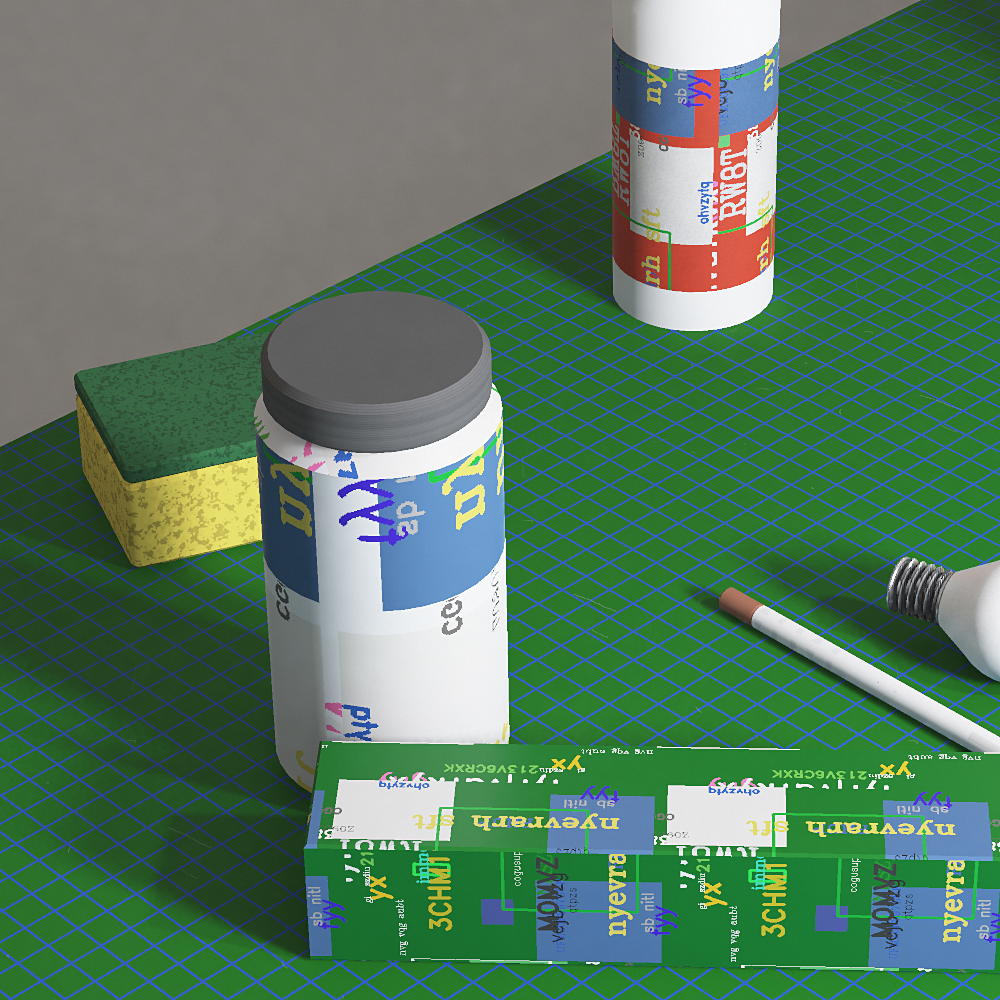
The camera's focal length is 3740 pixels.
How far away does the surface at (334,499) sit from the point where this was shot?
The camera's distance to the surface at (334,499) comes out to 97.1 centimeters.
is the jar at pixel (382,527) closer than 220 centimeters to the camera
yes
Between the surface at (122,415) and the surface at (528,829), what's closest to the camera?
Between the surface at (122,415) and the surface at (528,829), the one closer to the camera is the surface at (528,829).
